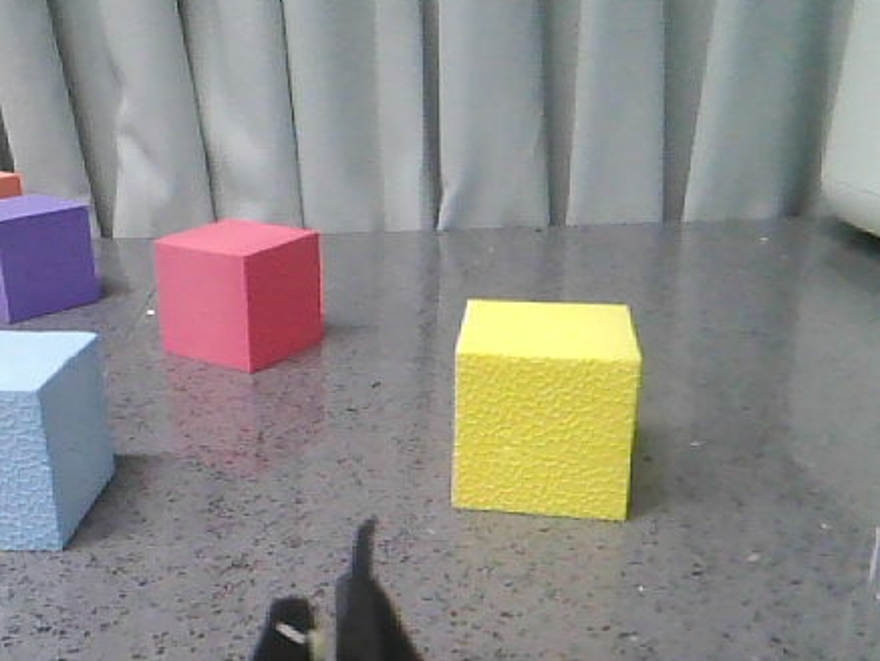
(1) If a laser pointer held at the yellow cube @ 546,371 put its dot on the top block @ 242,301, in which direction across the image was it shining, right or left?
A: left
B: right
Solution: A
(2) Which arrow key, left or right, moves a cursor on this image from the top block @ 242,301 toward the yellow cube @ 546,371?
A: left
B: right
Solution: B
